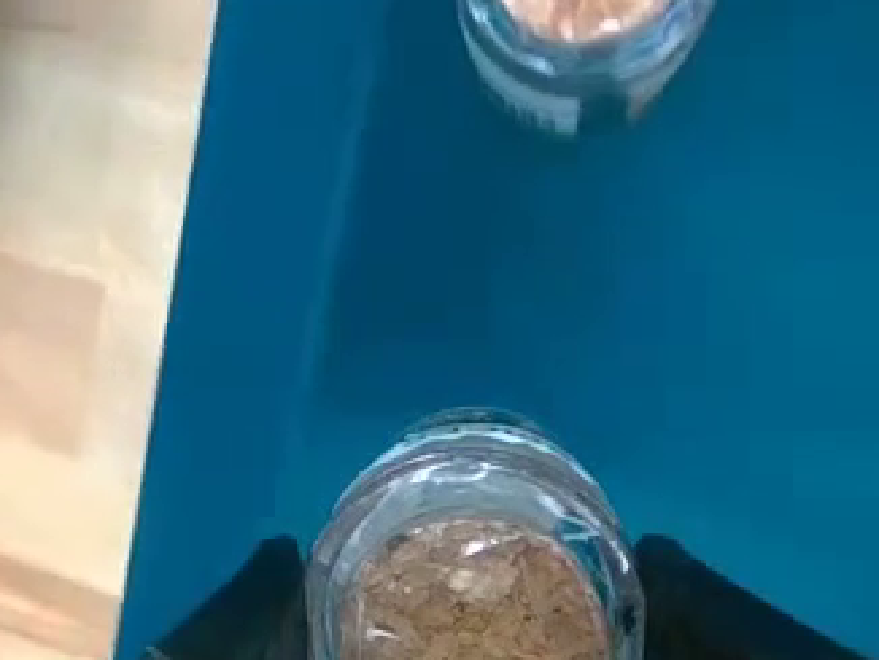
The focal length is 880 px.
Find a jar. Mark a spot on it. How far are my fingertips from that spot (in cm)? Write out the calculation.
Where the fingertips would meet: at (485, 588), depth ≈ 10.9 cm
Jar: at (581, 25), depth ≈ 12.5 cm
Forward = object depth - fingertip depth = 12.5 - 10.9 = 1.6 cm
Right of the fingertips ≈ 1.5 cm
Down from the fingertips ≈ -7.7 cm
Distance = √(forward² + right² + down²) = √(1.6² + 1.5² + (-7.7)²) = 8.0 cm
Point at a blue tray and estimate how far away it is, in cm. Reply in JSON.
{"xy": [856, 303], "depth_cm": 18.2}
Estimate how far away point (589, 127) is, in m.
0.178
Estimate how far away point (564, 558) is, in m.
0.092
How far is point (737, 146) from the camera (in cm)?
18.0
